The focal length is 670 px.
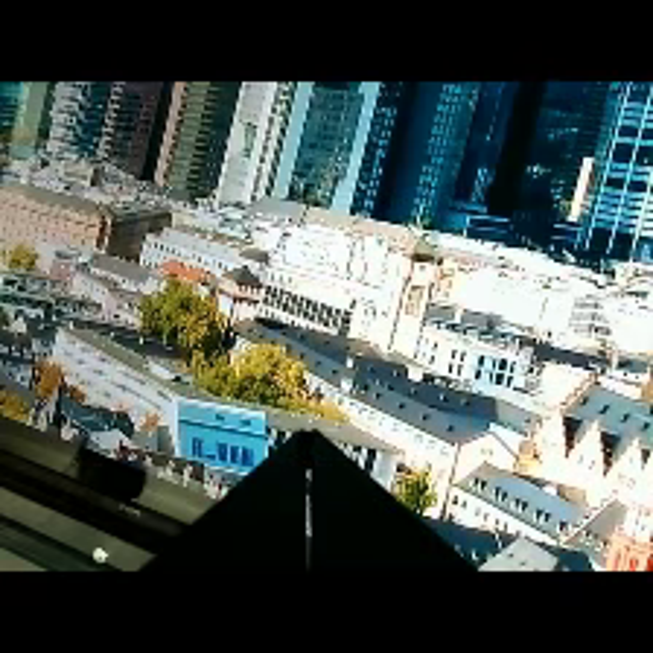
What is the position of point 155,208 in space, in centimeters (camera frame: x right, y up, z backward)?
(-9.4, 11.3, -49.6)

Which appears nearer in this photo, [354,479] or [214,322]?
[354,479]

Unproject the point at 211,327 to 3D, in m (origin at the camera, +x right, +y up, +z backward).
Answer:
(-0.051, 0.023, -0.475)

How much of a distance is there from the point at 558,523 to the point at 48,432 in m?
0.368

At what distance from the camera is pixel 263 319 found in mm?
461

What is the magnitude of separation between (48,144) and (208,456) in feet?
0.926

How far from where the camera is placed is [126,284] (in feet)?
1.646

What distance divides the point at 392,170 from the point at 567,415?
187 mm

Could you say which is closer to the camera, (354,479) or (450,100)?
(354,479)

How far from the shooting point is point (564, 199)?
39.3 centimetres

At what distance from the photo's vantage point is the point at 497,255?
0.406 meters

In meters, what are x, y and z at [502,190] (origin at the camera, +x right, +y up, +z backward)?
(0.133, 0.103, -0.406)

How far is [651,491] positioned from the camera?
0.368m

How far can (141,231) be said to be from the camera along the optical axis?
50.0 cm

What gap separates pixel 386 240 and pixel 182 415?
18.8 cm

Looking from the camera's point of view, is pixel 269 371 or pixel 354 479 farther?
pixel 269 371

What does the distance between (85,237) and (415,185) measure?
0.833 feet

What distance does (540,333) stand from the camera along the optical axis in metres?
0.394

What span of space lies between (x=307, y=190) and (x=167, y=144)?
119mm

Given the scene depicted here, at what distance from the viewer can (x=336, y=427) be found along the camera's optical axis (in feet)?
1.440

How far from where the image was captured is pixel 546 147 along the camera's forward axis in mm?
398
